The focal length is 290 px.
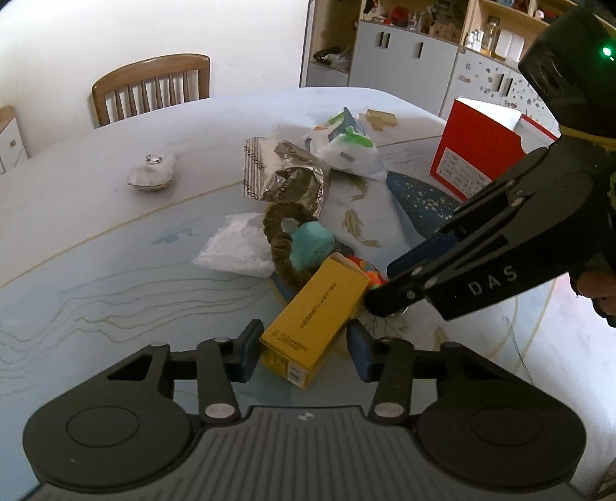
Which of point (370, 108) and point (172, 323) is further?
point (370, 108)

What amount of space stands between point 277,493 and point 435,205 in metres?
0.307

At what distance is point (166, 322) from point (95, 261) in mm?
93

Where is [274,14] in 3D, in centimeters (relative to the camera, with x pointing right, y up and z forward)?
(-13.6, 104.1, 91.4)

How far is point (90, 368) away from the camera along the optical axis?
0.135 m

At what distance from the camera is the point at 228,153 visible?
1.033 ft

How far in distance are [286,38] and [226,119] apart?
1.014 meters

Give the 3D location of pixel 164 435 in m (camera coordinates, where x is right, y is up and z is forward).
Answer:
(-0.030, -0.038, 0.048)

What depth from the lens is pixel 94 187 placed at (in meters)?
0.254

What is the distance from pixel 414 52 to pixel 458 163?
214.6 cm

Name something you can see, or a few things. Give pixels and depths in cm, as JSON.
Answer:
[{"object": "yellow box", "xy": [316, 320], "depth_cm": 13.8}, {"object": "table", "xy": [96, 216], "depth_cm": 22.4}]

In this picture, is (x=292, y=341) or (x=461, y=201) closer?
(x=292, y=341)

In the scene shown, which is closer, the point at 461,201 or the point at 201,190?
the point at 201,190

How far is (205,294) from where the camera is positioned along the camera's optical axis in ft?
0.607

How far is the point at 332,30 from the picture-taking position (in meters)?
2.382

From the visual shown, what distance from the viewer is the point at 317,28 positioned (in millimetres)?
2331

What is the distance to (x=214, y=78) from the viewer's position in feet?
3.252

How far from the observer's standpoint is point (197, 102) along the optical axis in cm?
44.1
